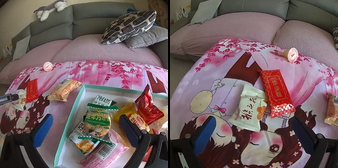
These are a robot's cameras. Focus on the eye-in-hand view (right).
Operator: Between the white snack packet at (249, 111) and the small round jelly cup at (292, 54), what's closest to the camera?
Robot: white snack packet
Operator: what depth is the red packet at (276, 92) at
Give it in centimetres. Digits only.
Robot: 19.3
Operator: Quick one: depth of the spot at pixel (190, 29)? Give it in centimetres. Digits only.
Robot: 61.2
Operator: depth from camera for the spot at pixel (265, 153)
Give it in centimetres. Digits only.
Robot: 13.8
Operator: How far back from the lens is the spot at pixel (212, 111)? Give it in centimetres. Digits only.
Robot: 17.4
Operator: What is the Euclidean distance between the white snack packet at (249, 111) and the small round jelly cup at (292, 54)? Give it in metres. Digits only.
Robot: 0.207
